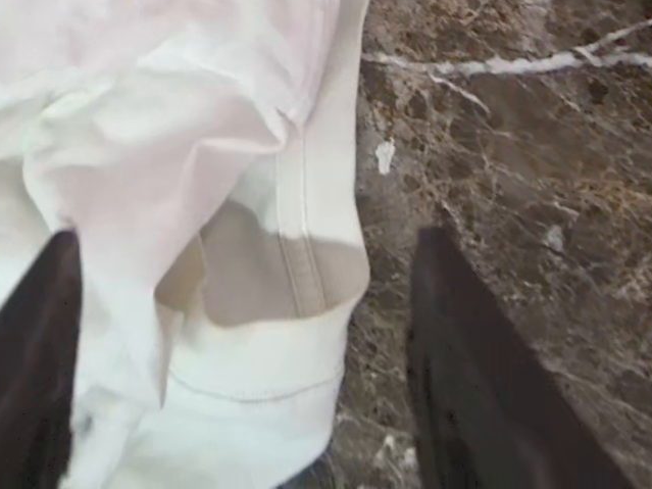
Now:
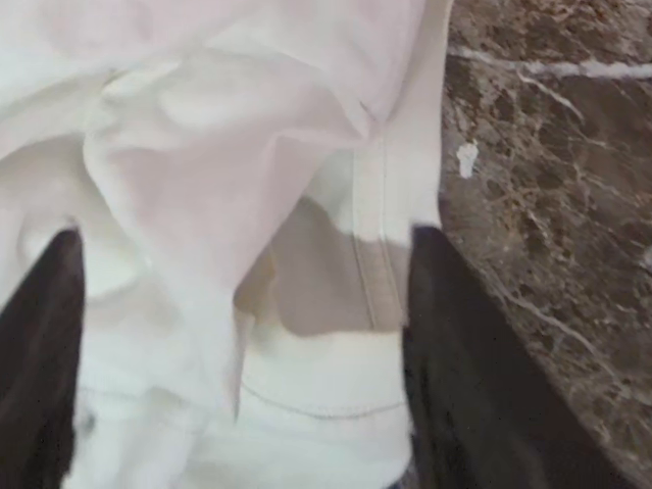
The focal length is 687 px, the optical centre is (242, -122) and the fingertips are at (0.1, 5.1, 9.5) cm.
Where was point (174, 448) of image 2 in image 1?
[110, 441]
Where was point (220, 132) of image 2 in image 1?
[149, 145]
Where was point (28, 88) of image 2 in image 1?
out of view
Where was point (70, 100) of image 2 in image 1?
[9, 125]
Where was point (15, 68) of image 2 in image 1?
out of view
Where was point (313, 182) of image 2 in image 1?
[238, 186]
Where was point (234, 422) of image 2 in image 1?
[161, 410]
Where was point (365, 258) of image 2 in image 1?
[290, 254]
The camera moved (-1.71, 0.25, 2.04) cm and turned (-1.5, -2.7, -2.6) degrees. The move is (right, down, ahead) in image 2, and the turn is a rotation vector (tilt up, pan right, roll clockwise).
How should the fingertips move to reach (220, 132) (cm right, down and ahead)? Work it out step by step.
Same point in image 1: (149, 145)
Lens distortion: small
Corrected for the turn = (149, 145) rotated by (1.5, 2.7, 2.6) degrees = (171, 119)
Disparity in x = 171 − 220 = -49 px
Pixels from centre = 171 − 242 = -71 px
Depth = (focal length × move right − pixels from centre × move ahead) / disparity = (687 × (-1.71) − (-71) × 2.04) / (-49) = (-1174.77 − (-144.84)) / (-49) = -1029.93 / (-49) = 21.0 cm
Right of the camera ≈ -0.7 cm
Down from the camera ≈ 7.3 cm
From the fingertips = (right, down, depth) − fingertips = (-0.7, 7.3, 21.0) − (0.1, 5.1, 9.5) = (-0.8, 2.2, 11.5) cm
Between the fingers? no
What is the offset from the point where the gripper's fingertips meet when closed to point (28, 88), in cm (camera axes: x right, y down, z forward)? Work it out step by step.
Same point in image 1: out of view, so can't triangulate
Depth ≈ 20.3 cm
Right of the camera ≈ -6.3 cm
Down from the camera ≈ 5.8 cm
From the fingertips = (right, down, depth) − fingertips = (-6.3, 5.8, 20.3) − (0.1, 5.1, 9.5) = (-6.4, 0.7, 10.8) cm
Between the fingers? no
